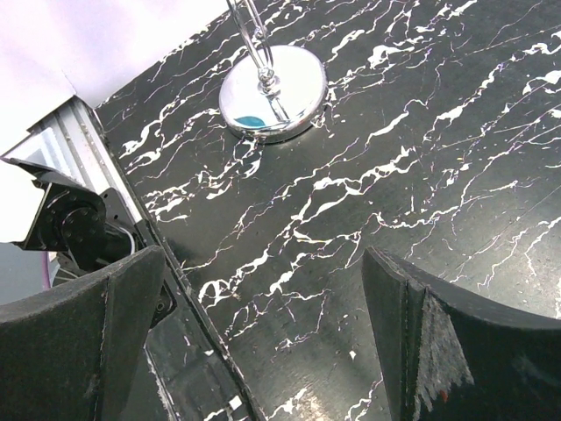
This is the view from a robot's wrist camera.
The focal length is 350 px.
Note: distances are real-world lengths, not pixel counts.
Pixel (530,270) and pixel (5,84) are 68.3 cm apart.
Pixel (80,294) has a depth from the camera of 8.8 cm.
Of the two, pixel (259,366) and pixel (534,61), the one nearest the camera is pixel (259,366).
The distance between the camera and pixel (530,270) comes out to 29.9 cm.
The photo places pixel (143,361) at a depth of 35.5 cm.
